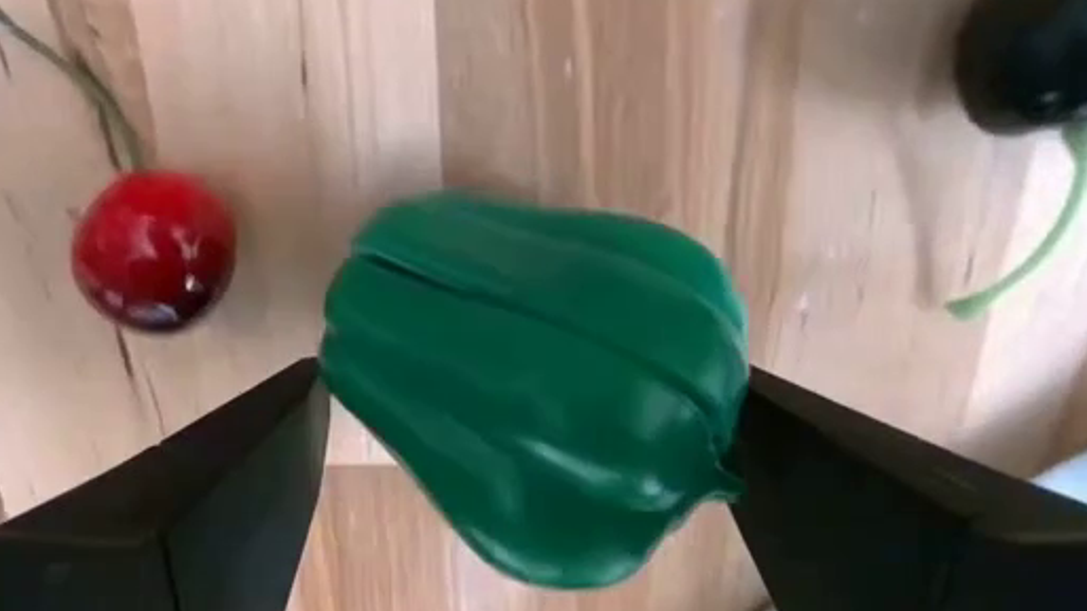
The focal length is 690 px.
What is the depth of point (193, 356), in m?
0.120
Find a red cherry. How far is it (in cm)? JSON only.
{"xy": [153, 248], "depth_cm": 9.4}
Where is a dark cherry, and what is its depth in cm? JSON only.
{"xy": [1037, 32], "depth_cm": 8.2}
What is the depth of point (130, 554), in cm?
5.4
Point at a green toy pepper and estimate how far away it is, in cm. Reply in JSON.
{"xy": [531, 383], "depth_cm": 8.0}
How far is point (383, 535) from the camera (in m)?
0.133
